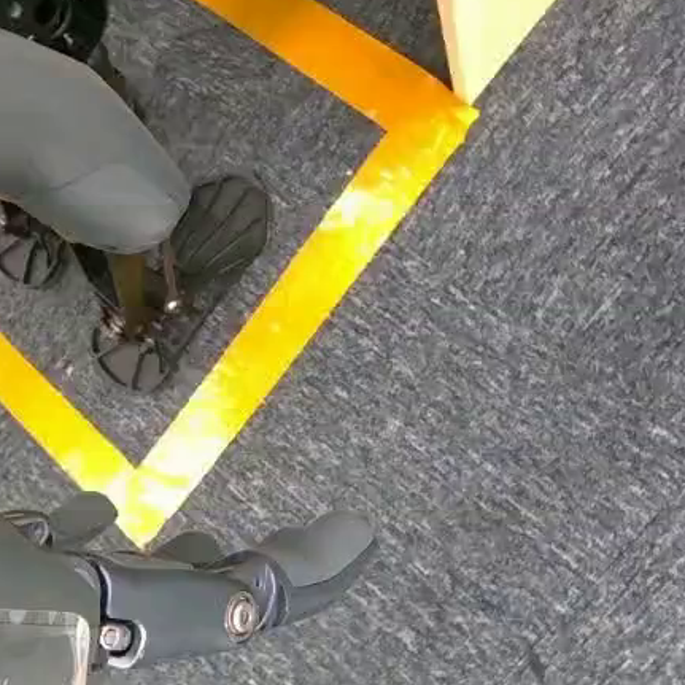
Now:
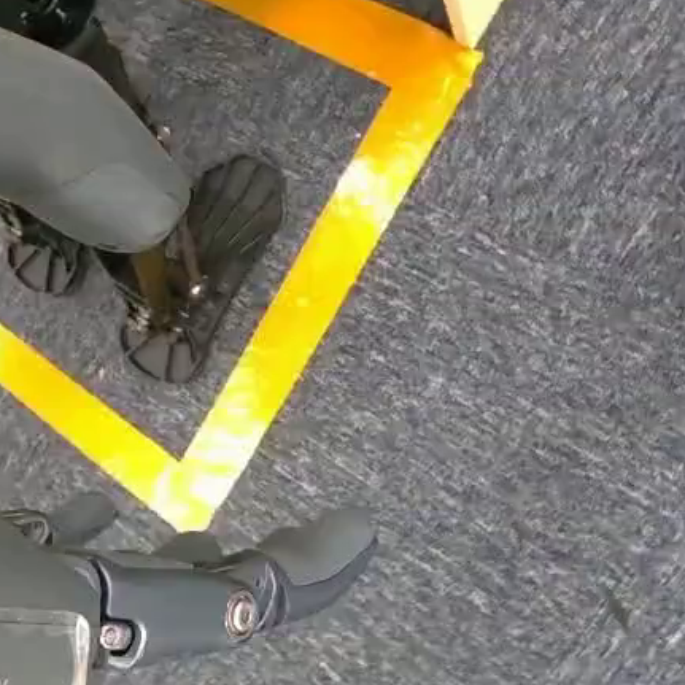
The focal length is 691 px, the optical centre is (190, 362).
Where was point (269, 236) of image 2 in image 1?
[250, 259]
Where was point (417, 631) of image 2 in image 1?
[345, 661]
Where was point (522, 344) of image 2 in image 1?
[479, 399]
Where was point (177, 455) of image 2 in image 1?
[134, 461]
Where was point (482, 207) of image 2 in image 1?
[459, 261]
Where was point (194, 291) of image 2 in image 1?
[170, 306]
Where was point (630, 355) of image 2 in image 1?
[578, 424]
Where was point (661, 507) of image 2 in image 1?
[588, 572]
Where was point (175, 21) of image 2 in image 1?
[184, 31]
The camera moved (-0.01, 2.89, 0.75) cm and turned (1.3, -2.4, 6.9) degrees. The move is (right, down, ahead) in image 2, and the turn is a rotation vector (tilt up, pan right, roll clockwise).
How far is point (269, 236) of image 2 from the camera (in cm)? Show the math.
Same point in image 1: (250, 259)
Lens distortion: small
Corrected for the turn = (250, 259) rotated by (-1.3, 2.4, -6.9) degrees = (267, 266)
Disparity in y = 266 - 236 = 30 px
Pixels from centre = 266 - 362 = -96 px
Depth = (focal length · move down - pixels from centre · move ahead) / disparity = (691 · 2.89 - (-96) · 0.75) / 30 = (1996.99 - (-72)) / 30 = 2068.99 / 30 = 69.0 cm
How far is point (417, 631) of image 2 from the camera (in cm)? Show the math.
Same point in image 1: (345, 661)
Lens distortion: small
Corrected for the turn = (345, 661) rotated by (-1.3, 2.4, -6.9) degrees = (414, 660)
Disparity in y = 660 - 631 = 29 px
Pixels from centre = 660 - 362 = 298 px
Depth = (focal length · move down - pixels from centre · move ahead) / disparity = (691 · 2.89 - 298 · 0.75) / 29 = (1996.99 - 223.5) / 29 = 1773.49 / 29 = 61.2 cm
